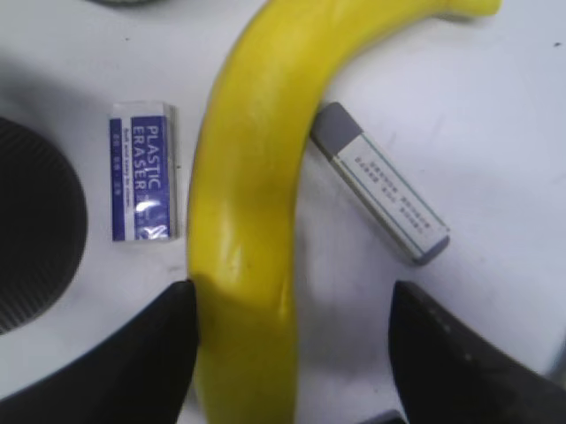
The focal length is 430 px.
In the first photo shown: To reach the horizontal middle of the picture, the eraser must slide right.
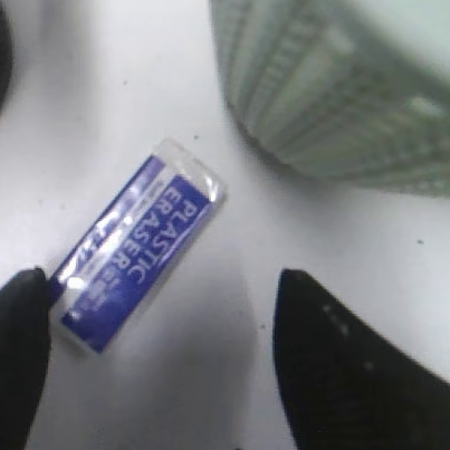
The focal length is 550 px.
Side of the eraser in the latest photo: left.
